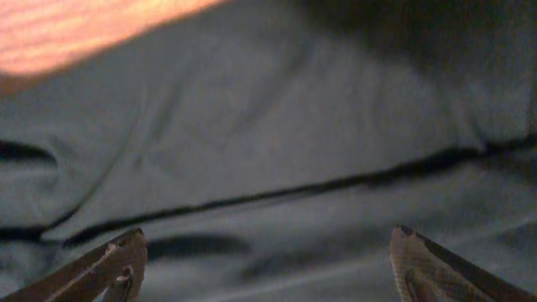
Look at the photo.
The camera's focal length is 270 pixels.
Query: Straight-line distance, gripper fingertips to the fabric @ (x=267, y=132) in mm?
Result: 126 millimetres
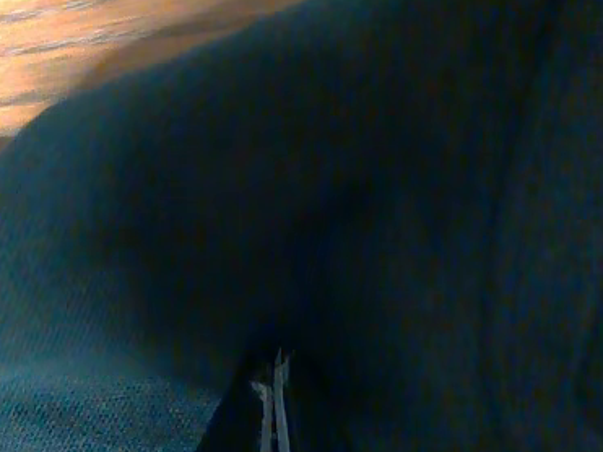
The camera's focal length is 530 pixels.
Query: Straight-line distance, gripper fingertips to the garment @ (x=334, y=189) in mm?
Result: 38 millimetres
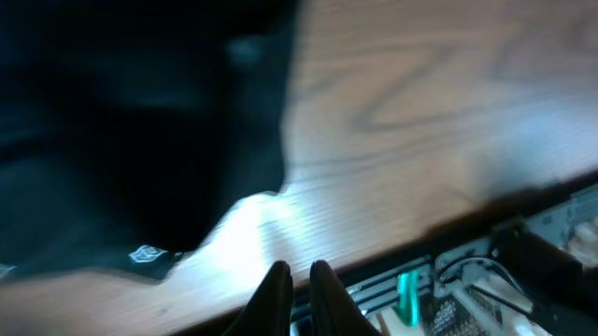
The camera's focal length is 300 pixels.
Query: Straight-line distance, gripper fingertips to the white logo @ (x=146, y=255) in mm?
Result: 184 millimetres
